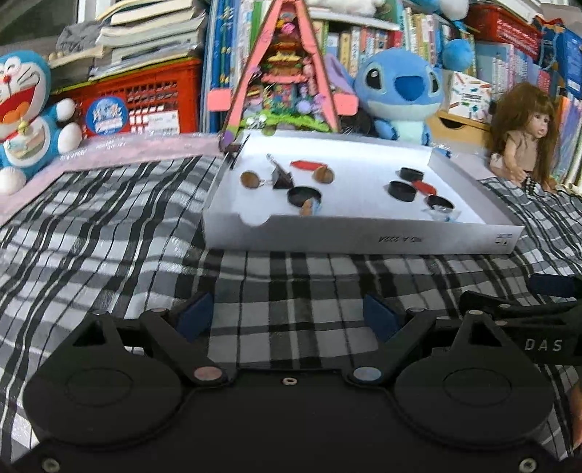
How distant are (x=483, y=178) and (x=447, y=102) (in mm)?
182

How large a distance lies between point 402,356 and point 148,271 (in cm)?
16.4

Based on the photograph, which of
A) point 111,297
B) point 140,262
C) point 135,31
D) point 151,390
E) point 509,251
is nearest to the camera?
point 151,390

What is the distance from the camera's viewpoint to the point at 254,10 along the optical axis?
1.136 feet

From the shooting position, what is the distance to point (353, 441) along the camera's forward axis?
38 mm

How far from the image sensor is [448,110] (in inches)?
17.81

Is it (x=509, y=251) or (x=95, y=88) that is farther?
(x=95, y=88)

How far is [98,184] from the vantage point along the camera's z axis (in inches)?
10.75

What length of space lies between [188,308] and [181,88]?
41.1 centimetres

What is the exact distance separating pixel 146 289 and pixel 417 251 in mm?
201

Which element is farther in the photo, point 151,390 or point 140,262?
point 140,262

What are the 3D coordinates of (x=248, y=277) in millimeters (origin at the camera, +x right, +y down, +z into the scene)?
(-27, 32, 176)

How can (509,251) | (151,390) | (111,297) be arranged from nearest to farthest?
(151,390)
(111,297)
(509,251)

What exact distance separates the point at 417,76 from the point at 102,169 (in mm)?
465

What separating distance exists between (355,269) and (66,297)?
0.210 metres

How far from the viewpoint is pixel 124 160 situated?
33.1cm

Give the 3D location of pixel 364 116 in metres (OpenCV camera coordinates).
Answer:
(0.127, -0.190, 0.419)

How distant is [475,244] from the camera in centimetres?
20.0

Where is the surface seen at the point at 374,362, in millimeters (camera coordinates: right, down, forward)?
(22, 35, 63)

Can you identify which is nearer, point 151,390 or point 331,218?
point 151,390

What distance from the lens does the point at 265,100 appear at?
0.361m

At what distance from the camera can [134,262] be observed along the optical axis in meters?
0.177

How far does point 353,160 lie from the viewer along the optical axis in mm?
356
